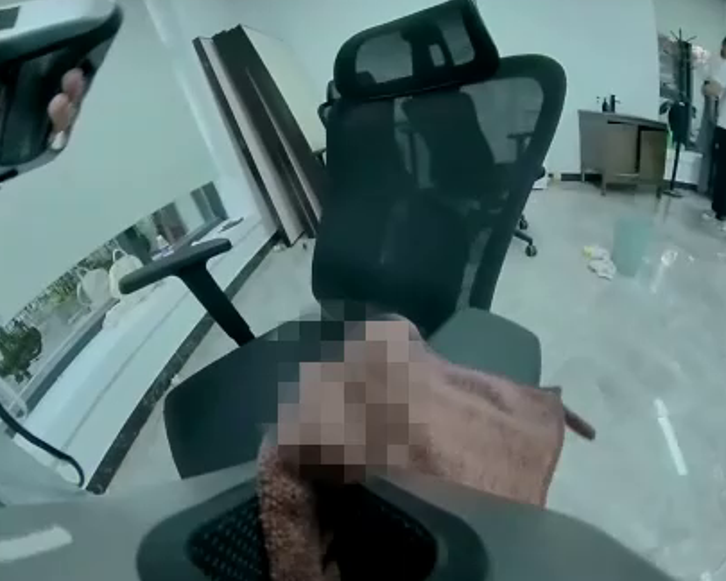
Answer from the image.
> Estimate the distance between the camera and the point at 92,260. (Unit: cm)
124.7 cm
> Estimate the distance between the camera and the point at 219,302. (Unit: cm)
56.4 cm
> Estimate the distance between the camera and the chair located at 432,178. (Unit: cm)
48.3 cm
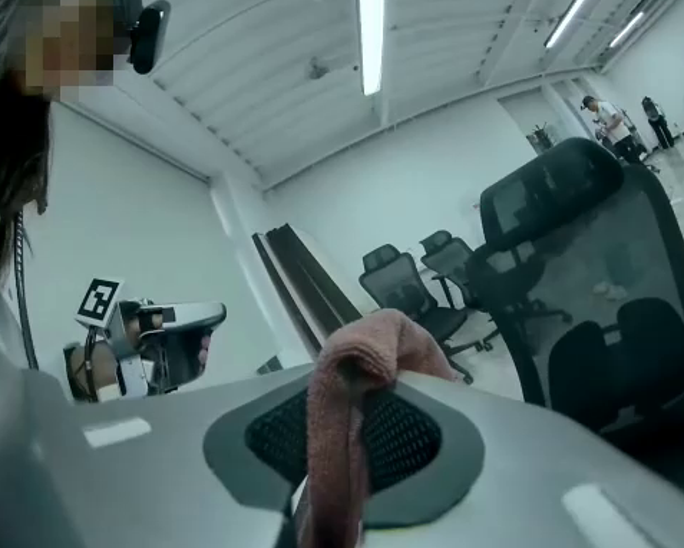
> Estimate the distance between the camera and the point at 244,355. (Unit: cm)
141.5 cm
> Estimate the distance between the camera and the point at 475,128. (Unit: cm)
261.7 cm
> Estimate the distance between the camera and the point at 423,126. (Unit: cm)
274.7 cm
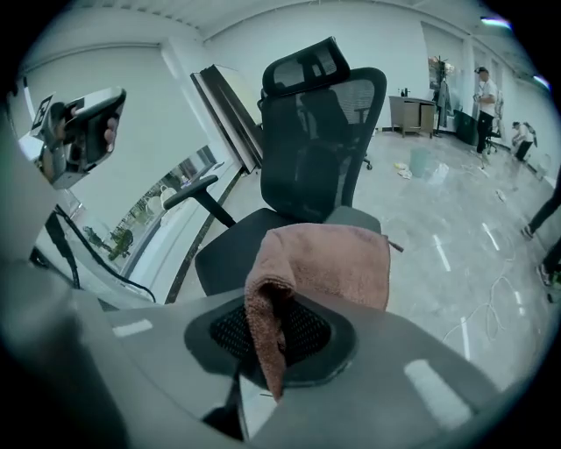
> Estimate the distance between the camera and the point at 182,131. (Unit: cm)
131.7 cm
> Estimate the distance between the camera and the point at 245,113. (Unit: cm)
159.1 cm
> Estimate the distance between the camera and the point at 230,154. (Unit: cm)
203.5 cm
